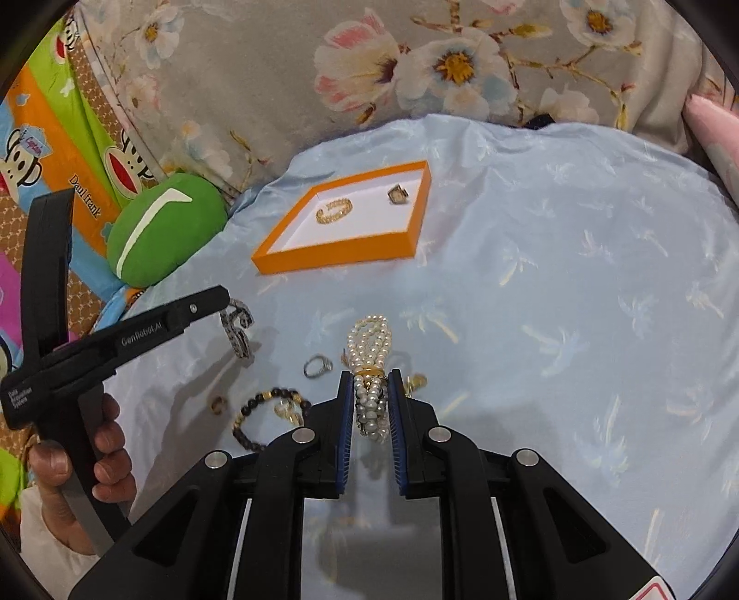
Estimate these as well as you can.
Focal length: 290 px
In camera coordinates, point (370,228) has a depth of 35 cm.
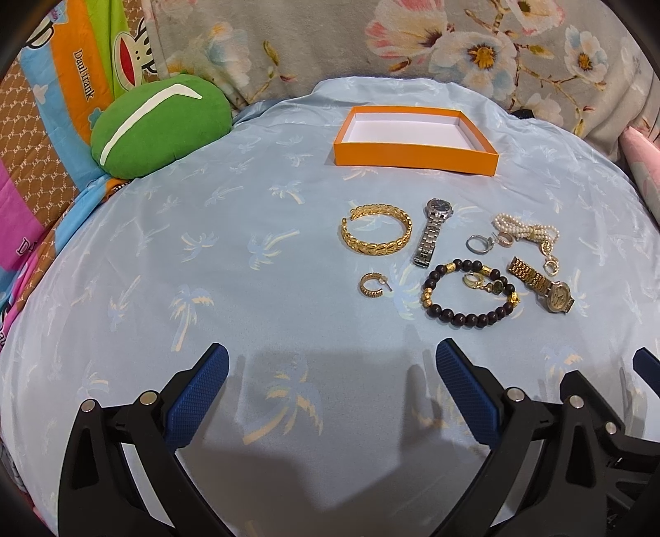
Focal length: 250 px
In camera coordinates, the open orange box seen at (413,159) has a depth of 27 cm.
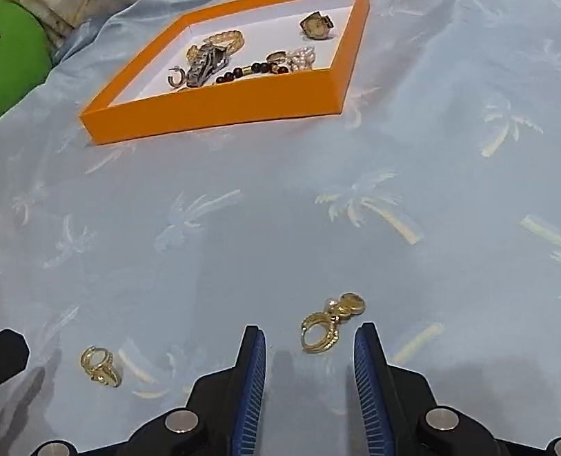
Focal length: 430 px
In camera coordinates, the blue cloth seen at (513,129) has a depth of 20 cm.
